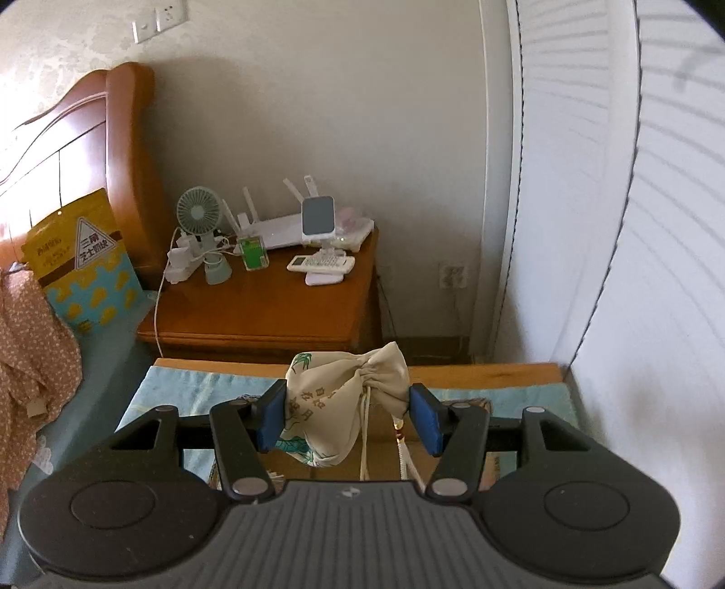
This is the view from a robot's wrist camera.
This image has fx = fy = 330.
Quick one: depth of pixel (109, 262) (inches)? Roughly 26 inches.
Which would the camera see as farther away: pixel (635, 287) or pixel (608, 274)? Farther: pixel (608, 274)
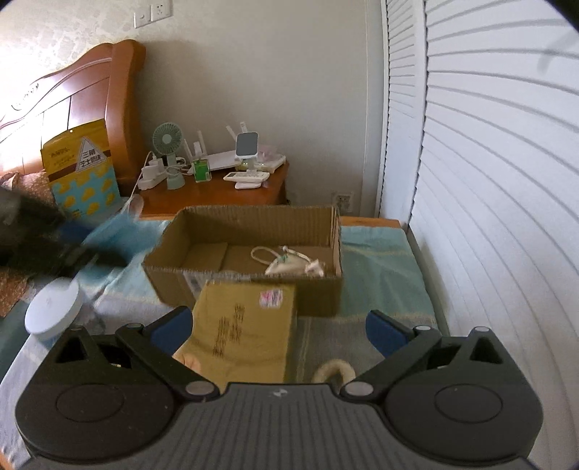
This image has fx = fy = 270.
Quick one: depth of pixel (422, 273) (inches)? Roughly 14 inches.
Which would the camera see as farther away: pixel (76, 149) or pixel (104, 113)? Farther: pixel (104, 113)
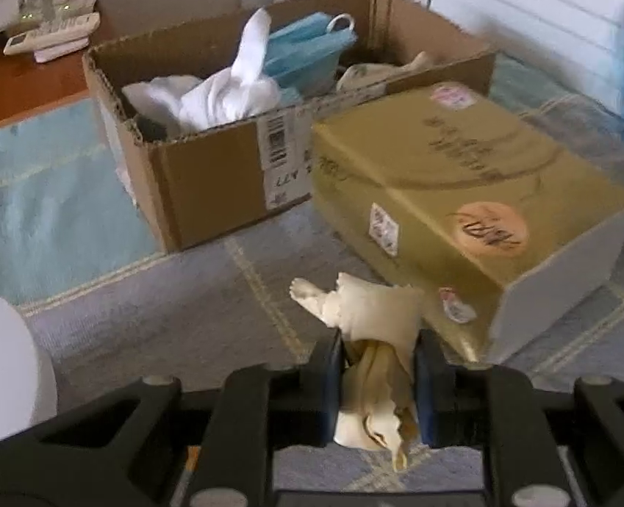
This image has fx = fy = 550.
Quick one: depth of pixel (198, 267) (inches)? Roughly 11 inches.
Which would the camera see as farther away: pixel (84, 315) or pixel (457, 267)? Farther: pixel (84, 315)
